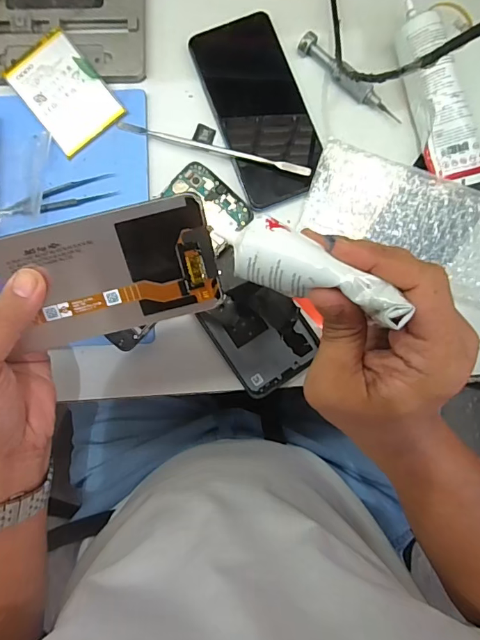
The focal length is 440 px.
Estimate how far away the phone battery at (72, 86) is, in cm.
37.0
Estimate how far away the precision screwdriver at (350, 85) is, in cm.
37.3
